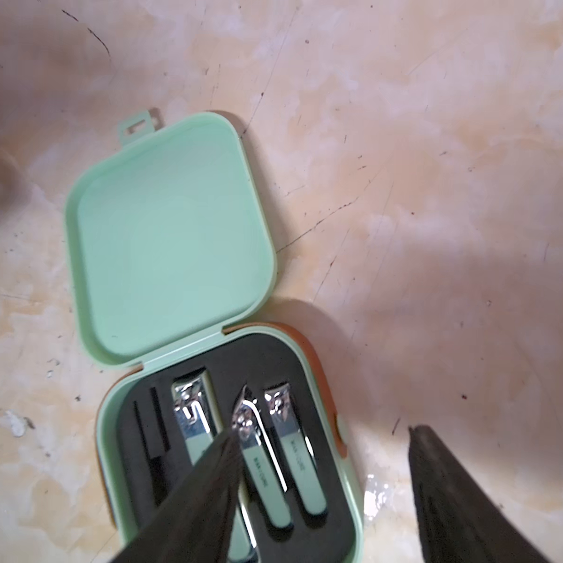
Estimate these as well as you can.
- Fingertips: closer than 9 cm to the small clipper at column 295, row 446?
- yes
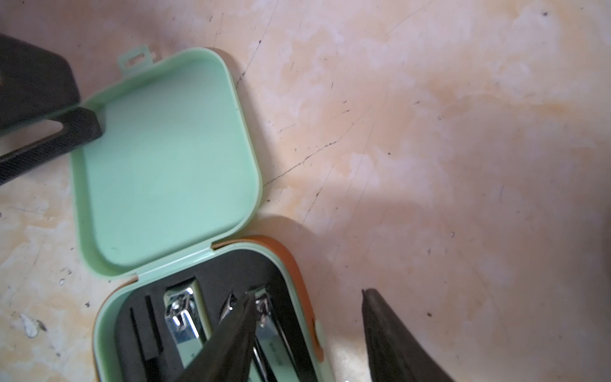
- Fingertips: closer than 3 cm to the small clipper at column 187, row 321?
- no
